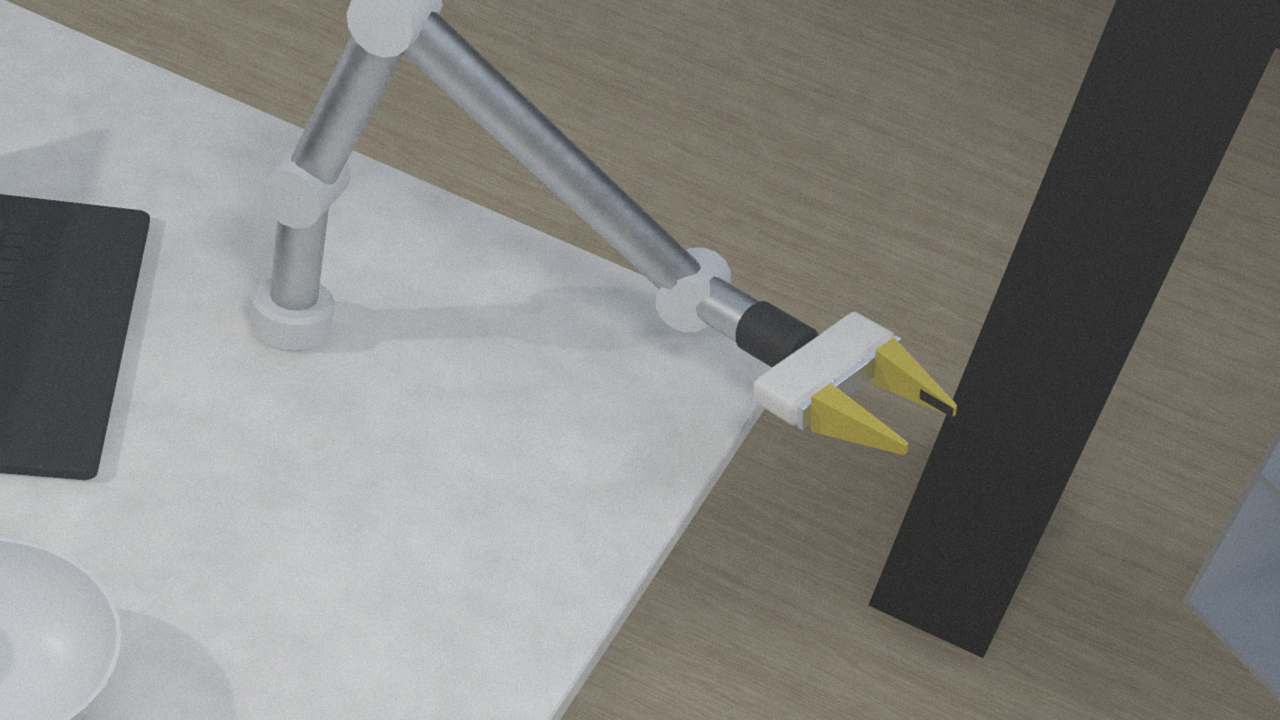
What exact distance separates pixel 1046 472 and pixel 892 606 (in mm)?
322

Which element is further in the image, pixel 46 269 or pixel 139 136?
pixel 139 136

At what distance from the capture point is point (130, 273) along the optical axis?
1.531 m

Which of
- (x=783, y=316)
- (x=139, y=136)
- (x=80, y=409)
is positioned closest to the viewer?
(x=80, y=409)

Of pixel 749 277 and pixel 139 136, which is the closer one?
pixel 139 136

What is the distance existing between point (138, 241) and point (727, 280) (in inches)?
20.50

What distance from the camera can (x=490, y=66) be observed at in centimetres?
137.4

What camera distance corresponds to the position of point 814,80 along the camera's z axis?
139.42 inches

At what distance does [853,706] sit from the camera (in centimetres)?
224.1

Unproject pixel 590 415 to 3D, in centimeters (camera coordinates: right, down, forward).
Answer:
(-4.3, 4.8, 152.9)

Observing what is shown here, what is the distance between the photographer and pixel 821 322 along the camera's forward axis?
2.888 meters

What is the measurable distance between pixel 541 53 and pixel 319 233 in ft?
6.543

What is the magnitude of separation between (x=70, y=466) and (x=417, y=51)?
1.335 feet

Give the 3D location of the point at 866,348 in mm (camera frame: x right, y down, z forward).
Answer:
(185, -9, 1453)

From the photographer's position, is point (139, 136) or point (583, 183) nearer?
point (583, 183)

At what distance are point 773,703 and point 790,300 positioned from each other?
34.68 inches

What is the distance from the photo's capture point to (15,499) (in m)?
1.316

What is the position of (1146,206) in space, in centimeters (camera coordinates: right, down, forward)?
(55.3, -16.7, 193.9)

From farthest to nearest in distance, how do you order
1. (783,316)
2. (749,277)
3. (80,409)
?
(749,277)
(783,316)
(80,409)

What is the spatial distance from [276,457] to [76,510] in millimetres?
161

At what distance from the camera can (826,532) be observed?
8.165ft

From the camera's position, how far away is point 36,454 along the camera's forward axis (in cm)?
133.9

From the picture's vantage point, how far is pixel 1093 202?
1961 mm
